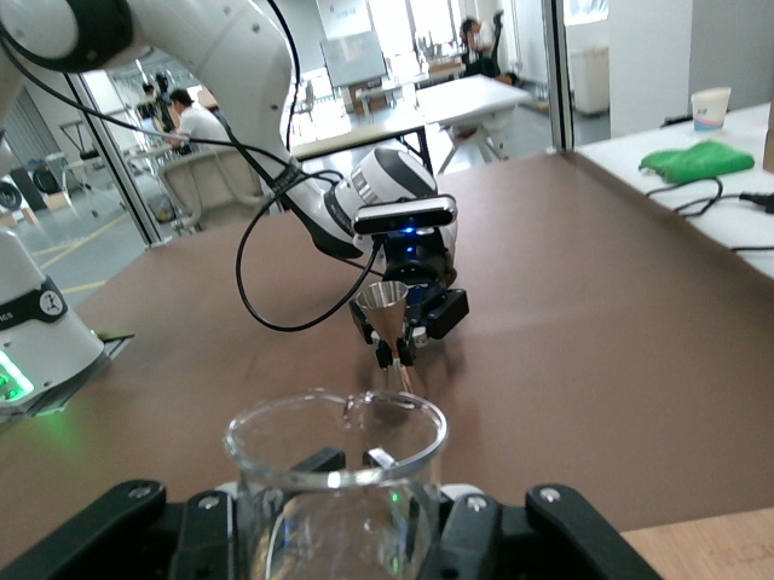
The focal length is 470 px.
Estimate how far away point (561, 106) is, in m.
1.167
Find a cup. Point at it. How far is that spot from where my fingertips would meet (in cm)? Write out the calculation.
Where the fingertips would meet: at (359, 462), depth ≈ 16.4 cm
Cup: at (340, 486), depth ≈ 9.5 cm
Ahead = object depth - fingertip depth = 9.5 - 16.4 = -6.9 cm
Right of the fingertips ≈ 0.1 cm
Down from the fingertips ≈ -2.0 cm
Straight-line distance = √(ahead² + right² + down²) = √((-6.9)² + 0.1² + (-2.0)²) = 7.2 cm
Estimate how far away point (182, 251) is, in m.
1.208
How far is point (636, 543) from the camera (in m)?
0.302
